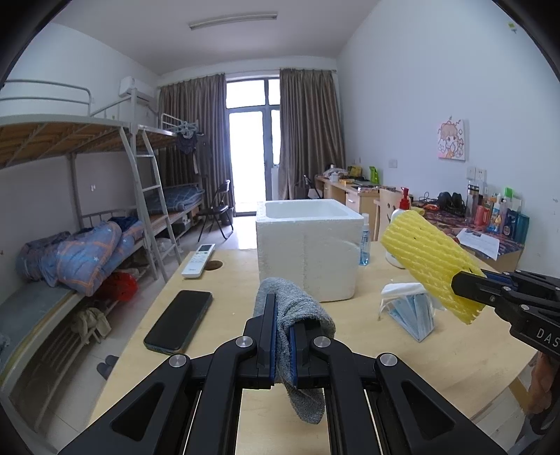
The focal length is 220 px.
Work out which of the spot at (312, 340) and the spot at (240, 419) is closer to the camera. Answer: The spot at (312, 340).
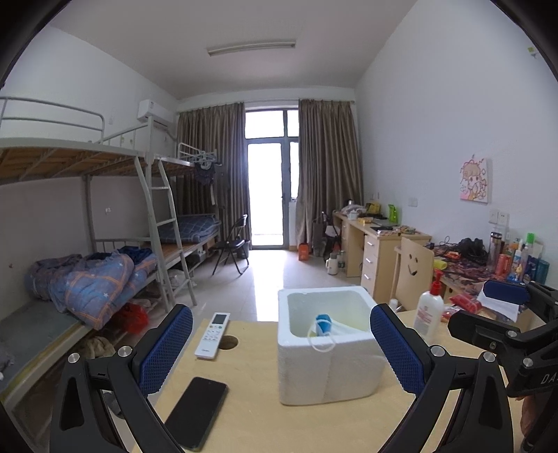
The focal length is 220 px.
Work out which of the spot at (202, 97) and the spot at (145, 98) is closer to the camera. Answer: The spot at (145, 98).
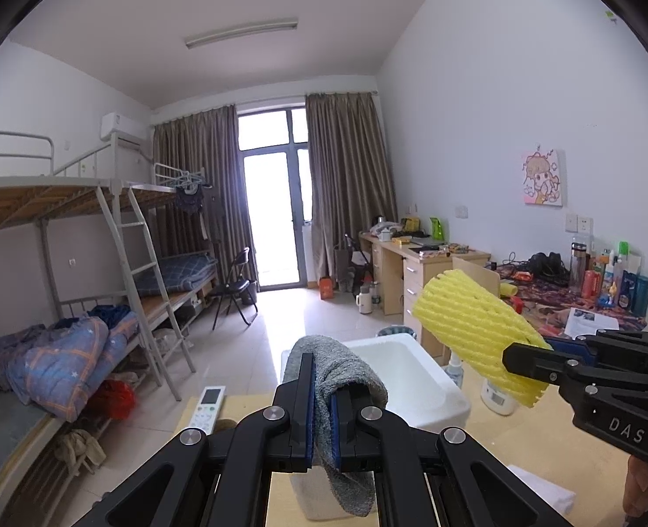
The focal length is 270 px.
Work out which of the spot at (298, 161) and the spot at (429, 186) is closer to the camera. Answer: The spot at (429, 186).
